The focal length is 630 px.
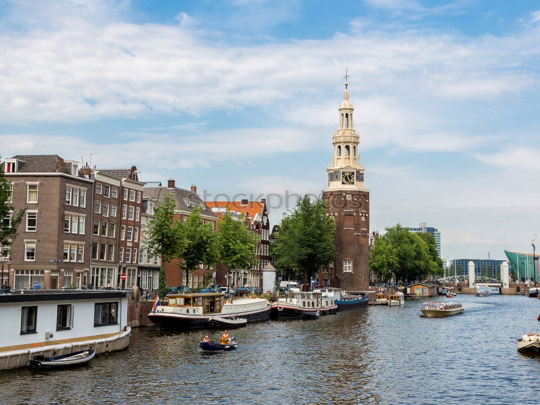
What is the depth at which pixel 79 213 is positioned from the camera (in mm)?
71708

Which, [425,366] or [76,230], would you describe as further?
[76,230]

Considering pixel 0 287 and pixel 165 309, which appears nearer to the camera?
pixel 0 287

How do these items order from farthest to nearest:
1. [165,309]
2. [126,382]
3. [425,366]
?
[165,309]
[425,366]
[126,382]

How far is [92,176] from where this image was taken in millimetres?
75030

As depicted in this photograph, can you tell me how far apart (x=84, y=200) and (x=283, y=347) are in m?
32.4

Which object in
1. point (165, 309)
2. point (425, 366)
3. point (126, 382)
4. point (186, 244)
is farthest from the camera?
point (186, 244)

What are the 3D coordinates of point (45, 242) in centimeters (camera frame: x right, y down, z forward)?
(-2452, 441, 6785)

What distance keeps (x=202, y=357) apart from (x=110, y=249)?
117 feet

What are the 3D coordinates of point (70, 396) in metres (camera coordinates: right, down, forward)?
(-10.63, 10.37, 33.20)

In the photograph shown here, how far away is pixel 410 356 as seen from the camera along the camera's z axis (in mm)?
51510

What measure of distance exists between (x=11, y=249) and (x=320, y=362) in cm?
3877

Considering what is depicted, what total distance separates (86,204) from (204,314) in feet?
66.8

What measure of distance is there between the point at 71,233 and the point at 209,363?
32.9 m

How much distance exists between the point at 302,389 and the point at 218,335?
955 inches

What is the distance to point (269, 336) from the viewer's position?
6107 centimetres

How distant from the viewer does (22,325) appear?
39.3 m

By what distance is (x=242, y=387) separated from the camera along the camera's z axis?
37290mm

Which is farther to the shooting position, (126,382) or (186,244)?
(186,244)

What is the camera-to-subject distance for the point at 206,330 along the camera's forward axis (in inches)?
2515

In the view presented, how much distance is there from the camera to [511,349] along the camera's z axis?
55.0 meters

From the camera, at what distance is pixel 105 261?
77172mm

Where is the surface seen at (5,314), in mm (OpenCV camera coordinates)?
(-16143, 6803, 37862)
